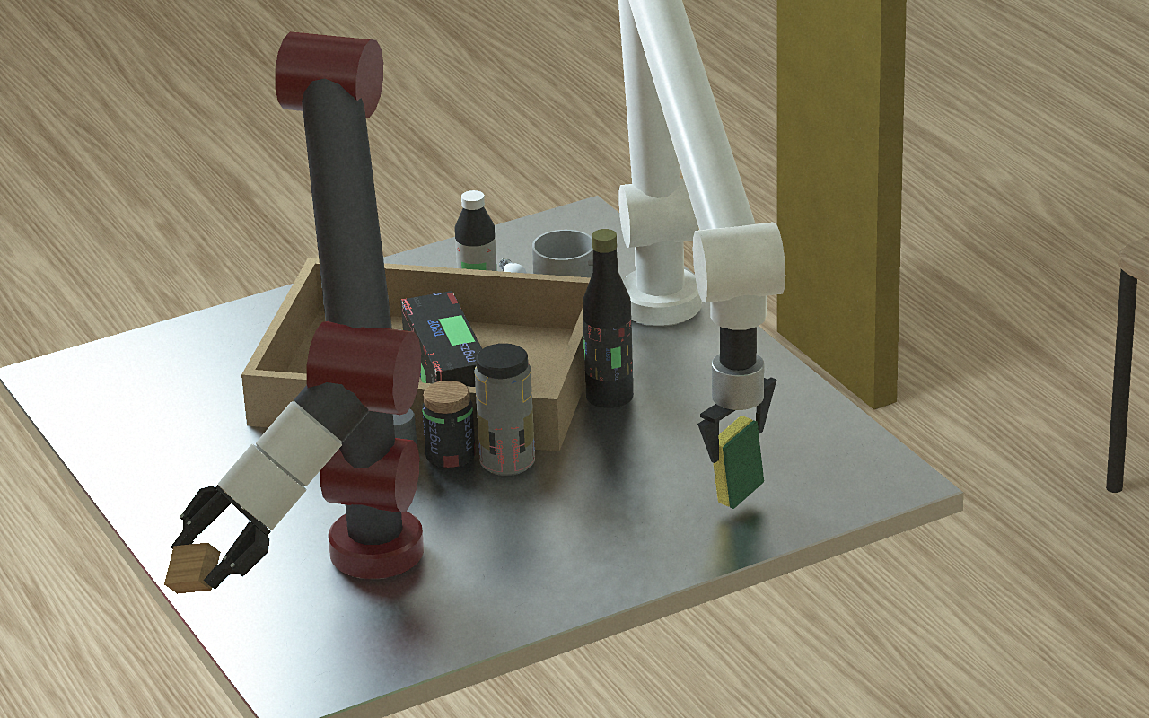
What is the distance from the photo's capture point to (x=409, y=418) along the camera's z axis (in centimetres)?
364.4

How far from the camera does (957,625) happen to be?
15.858ft

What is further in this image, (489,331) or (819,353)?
(819,353)

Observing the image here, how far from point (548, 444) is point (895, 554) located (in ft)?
4.750

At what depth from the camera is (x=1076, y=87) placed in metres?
6.485

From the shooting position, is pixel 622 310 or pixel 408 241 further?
pixel 408 241

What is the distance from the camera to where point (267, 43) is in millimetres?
6822

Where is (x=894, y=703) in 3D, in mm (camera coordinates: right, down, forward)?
(495, 533, 4665)

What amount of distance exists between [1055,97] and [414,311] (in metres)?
2.909

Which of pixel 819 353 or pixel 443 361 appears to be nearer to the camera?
pixel 443 361

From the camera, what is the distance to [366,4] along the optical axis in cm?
698.5

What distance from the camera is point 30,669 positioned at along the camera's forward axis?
4817 millimetres

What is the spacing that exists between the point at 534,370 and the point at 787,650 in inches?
43.58

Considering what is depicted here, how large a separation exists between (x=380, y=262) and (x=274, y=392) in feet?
2.401

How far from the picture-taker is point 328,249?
9.975 ft

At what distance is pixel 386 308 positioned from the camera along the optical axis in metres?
3.014

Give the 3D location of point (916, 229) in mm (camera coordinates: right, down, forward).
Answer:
(678, -257, 5967)
